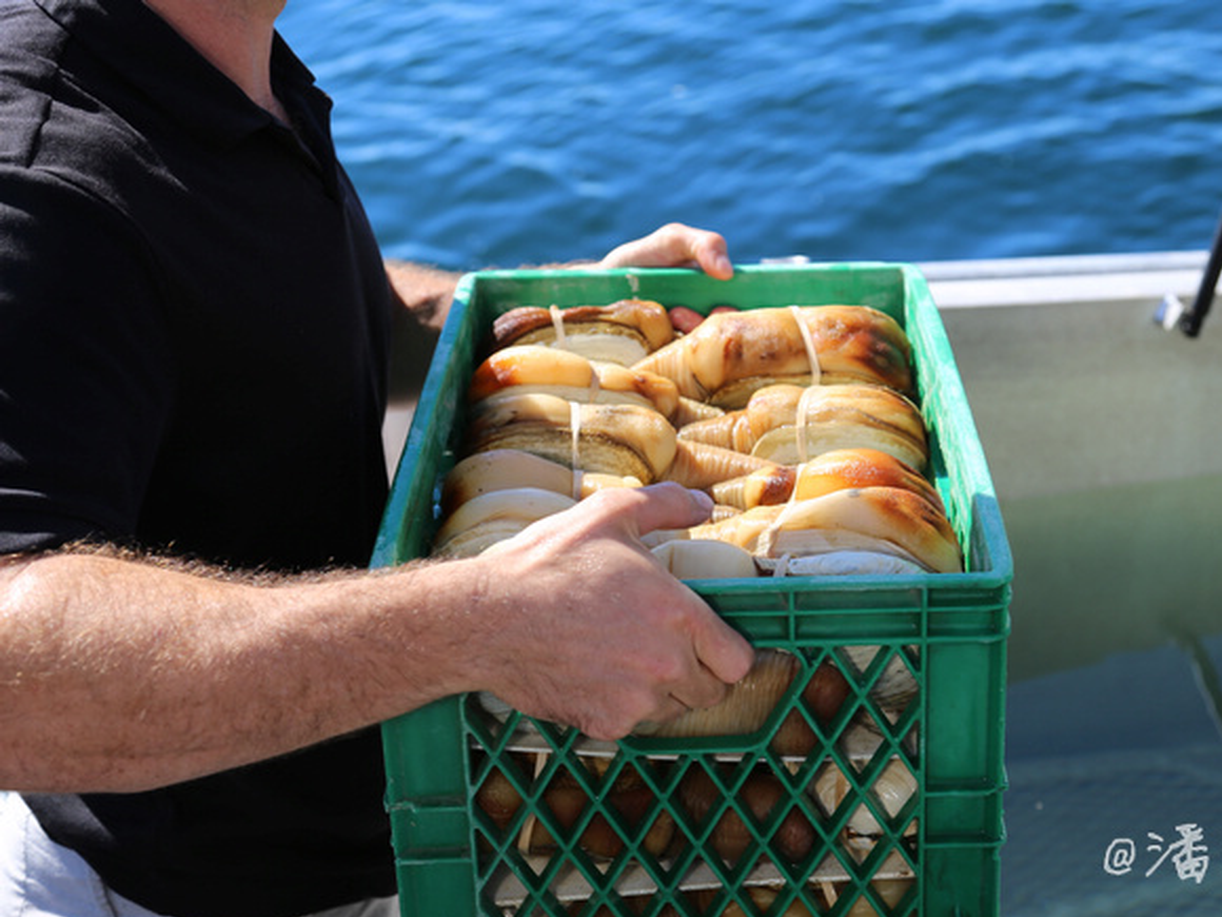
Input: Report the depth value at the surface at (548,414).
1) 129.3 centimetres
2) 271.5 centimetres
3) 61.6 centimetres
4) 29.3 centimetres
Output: 1) 129.3 centimetres
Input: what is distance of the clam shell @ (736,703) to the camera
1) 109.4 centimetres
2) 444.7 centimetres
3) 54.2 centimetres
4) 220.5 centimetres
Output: 1) 109.4 centimetres
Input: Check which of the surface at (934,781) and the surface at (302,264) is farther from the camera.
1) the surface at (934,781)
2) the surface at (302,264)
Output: 2) the surface at (302,264)
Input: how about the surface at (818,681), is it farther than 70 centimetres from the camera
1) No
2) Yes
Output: 2) Yes
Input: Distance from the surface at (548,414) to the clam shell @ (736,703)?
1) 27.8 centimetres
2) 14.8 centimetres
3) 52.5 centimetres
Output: 1) 27.8 centimetres
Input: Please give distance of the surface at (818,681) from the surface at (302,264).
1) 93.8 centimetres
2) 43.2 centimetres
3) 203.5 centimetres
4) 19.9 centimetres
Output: 2) 43.2 centimetres
